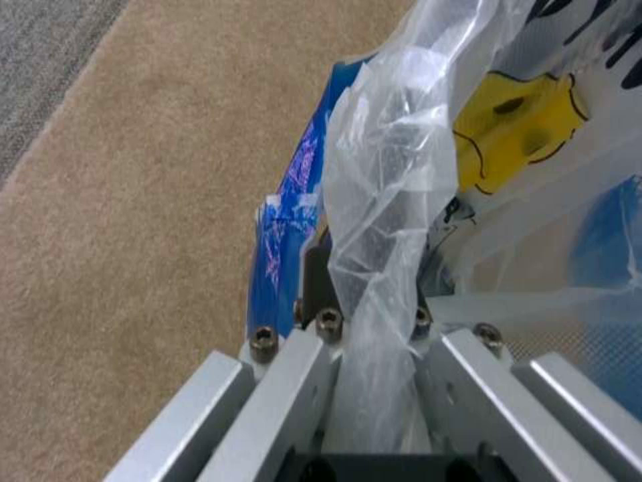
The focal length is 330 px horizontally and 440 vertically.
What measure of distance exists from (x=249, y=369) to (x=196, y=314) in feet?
0.989

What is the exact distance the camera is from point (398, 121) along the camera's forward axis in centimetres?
9.6

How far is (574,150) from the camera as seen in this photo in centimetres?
19.1

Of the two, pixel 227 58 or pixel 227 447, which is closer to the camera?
pixel 227 447

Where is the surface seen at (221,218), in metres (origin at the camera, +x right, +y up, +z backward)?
(-0.118, 0.022, -0.393)

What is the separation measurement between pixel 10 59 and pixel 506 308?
0.585 m

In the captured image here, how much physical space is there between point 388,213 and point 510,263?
7.86 inches

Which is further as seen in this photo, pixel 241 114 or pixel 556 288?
pixel 241 114

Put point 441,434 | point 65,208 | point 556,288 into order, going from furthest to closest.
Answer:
point 65,208, point 556,288, point 441,434

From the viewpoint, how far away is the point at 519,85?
0.170 metres

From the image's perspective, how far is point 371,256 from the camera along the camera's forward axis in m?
0.100

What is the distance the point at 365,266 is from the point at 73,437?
358mm

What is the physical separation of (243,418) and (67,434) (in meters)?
0.353

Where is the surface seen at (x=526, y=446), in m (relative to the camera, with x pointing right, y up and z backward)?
(0.040, -0.029, -0.061)

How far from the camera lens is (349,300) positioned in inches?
4.11

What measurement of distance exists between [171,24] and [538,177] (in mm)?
467

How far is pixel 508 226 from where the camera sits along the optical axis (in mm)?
239

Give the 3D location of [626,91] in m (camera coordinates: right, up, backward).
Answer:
(0.157, 0.058, -0.162)

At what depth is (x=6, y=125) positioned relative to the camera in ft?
1.228

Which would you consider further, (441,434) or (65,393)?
(65,393)

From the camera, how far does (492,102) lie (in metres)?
0.183

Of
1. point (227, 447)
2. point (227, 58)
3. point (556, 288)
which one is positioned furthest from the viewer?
point (227, 58)

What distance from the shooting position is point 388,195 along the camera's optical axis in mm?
97
